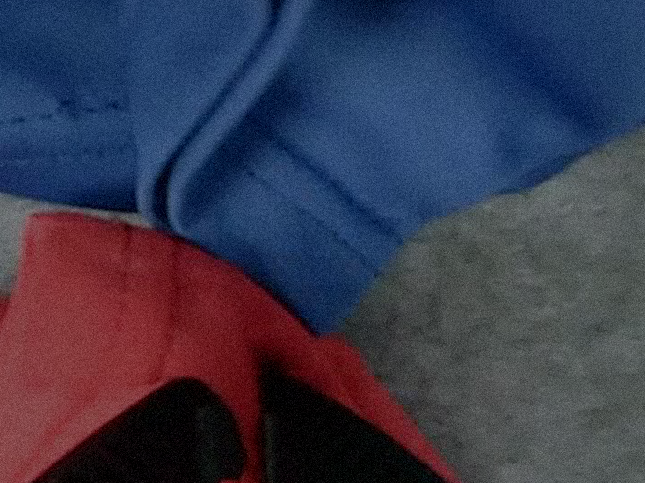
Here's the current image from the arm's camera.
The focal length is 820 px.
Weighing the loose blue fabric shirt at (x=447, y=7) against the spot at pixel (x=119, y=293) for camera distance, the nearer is the loose blue fabric shirt at (x=447, y=7).
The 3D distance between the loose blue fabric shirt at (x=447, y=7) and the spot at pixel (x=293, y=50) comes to 1.9 cm.
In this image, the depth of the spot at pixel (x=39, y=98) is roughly 9.7 cm.
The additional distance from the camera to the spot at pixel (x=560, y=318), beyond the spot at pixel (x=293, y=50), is 2.5 cm.
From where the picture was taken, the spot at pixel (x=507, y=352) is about 12.6 cm away.
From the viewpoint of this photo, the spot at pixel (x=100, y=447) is 10.1 cm away.
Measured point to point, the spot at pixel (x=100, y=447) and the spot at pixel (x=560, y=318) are 6.8 cm apart.
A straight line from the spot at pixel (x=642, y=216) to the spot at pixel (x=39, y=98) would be 8.1 cm long.
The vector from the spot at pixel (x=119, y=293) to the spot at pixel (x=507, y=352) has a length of 5.9 cm.
